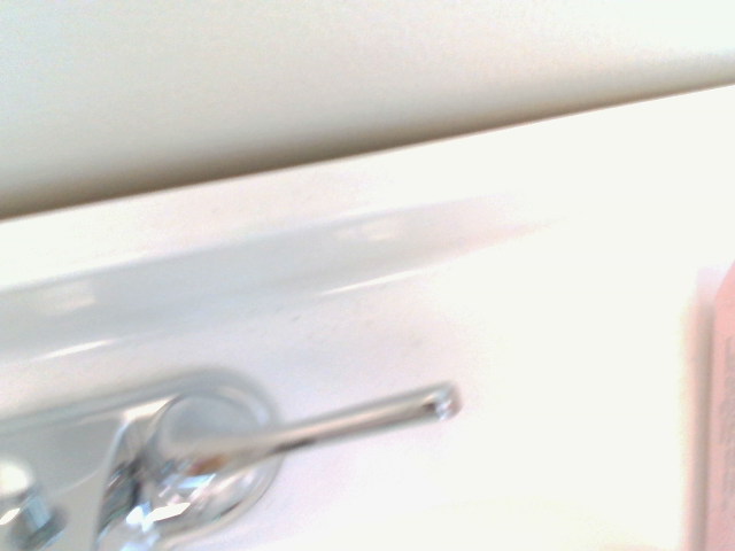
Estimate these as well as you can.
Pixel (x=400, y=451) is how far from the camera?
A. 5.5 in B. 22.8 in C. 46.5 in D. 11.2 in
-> D.
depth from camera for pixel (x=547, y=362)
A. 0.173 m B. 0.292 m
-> B.
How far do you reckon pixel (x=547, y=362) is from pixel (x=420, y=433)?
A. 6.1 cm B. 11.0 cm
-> A.
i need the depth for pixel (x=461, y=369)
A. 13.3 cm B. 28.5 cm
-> B.
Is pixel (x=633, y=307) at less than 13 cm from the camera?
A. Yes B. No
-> B.
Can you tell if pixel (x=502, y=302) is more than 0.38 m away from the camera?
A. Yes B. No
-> B.
